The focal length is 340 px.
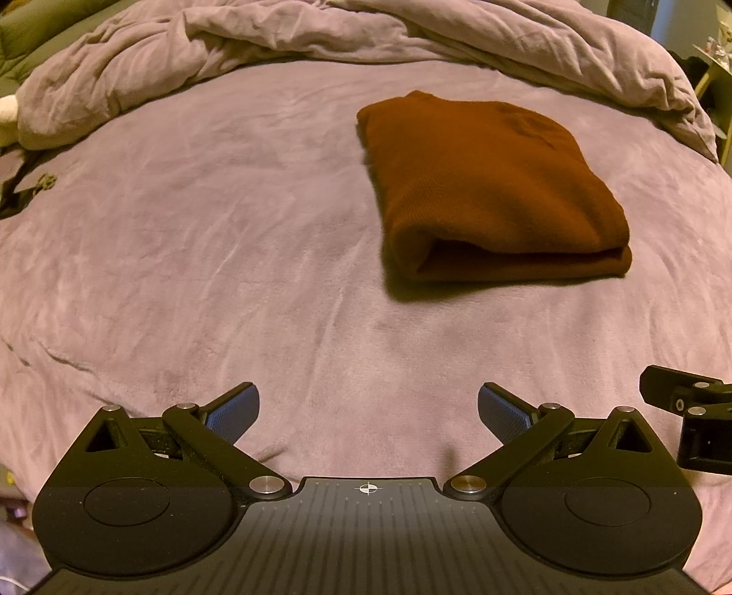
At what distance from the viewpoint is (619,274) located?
0.816 ft

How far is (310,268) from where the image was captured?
10.60 inches

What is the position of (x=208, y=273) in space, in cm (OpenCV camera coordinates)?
(-13.8, -2.4, 27.3)

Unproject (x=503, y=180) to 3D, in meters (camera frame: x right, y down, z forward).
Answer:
(0.097, -0.086, 0.220)

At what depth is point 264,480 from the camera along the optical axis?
6.2 centimetres

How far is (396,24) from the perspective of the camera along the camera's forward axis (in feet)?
1.560

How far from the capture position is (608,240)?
228 millimetres

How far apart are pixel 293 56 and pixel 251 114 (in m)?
0.261

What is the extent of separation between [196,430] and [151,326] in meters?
0.216

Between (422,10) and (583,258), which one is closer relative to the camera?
(583,258)

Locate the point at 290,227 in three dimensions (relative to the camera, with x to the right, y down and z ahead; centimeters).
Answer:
(-6.9, -6.6, 29.6)

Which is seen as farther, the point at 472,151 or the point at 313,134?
the point at 313,134

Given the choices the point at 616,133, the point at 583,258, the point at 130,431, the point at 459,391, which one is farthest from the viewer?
the point at 616,133

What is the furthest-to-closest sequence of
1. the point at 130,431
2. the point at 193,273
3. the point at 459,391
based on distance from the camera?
1. the point at 193,273
2. the point at 459,391
3. the point at 130,431

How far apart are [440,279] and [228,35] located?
677mm

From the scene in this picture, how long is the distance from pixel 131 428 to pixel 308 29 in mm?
691

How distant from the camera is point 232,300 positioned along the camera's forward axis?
25.7 centimetres

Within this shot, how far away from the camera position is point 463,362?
8.66 inches

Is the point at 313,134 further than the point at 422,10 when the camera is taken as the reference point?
No

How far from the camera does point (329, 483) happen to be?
64 mm

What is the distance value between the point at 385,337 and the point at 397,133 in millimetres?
193

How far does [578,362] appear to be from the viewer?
212 mm

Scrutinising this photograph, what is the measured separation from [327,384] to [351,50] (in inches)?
23.57
